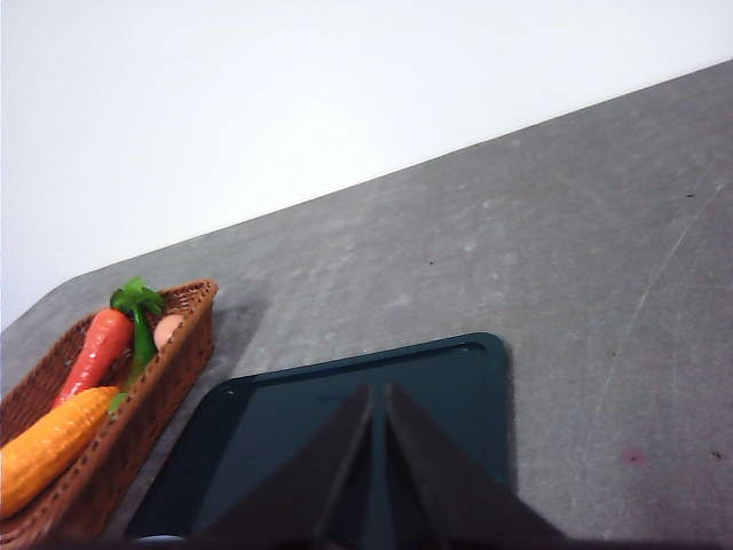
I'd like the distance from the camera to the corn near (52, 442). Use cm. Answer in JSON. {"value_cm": 42.9}
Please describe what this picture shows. The picture shows a grey surface holding a dark tray and, to its left, a brown wicker basket containing a carrot, an ear of corn and other food items, with part of a dark gripper visible at the bottom.
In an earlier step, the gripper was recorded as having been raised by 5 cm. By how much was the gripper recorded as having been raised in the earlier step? By 5 cm.
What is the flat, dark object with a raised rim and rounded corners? It is a tray.
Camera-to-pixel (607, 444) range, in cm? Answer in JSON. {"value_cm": 27.4}
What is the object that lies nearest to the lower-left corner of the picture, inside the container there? It is a yellow-orange ear of corn.
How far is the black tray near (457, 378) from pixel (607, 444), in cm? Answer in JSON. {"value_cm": 10.6}
